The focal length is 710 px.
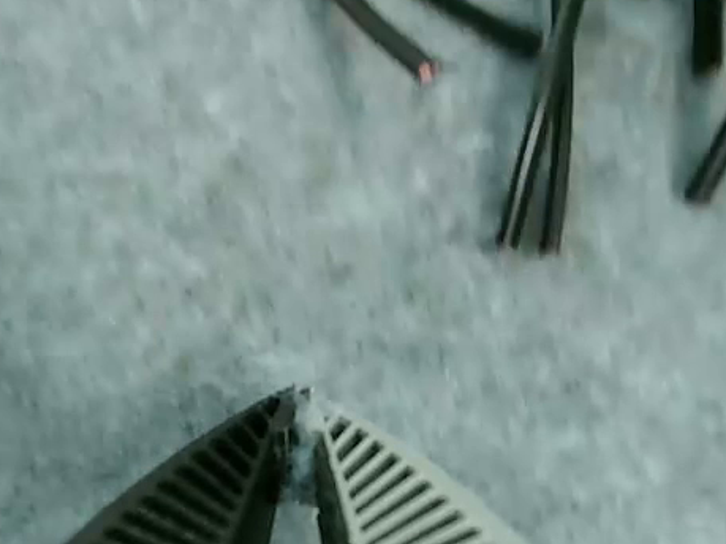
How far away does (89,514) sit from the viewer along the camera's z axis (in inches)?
5.63

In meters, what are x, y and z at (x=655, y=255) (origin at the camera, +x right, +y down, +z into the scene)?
(0.055, -0.003, 0.137)

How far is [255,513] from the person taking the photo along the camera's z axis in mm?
104

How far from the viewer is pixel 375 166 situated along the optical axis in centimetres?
15.0

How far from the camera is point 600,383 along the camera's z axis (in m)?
0.134

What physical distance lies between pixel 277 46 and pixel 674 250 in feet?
0.302

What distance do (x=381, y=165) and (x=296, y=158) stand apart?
0.73 inches

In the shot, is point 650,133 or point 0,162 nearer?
point 650,133

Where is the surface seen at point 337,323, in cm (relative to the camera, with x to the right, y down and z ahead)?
(-0.5, 1.0, 14.4)

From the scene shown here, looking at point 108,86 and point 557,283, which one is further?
point 108,86

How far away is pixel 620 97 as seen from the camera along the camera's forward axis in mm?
145

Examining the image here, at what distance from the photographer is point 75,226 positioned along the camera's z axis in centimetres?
15.8

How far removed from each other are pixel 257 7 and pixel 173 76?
0.024 m

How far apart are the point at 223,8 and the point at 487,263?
8.3 cm

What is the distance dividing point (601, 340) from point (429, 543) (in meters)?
0.062

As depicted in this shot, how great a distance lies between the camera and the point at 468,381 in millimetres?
137

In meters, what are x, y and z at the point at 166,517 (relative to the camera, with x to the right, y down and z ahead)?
(-0.026, 0.033, 0.093)

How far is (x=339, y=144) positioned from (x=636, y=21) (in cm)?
6.4

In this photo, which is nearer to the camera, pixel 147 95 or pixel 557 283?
pixel 557 283

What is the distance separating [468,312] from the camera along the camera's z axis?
140mm

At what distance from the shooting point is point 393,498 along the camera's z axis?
0.319ft
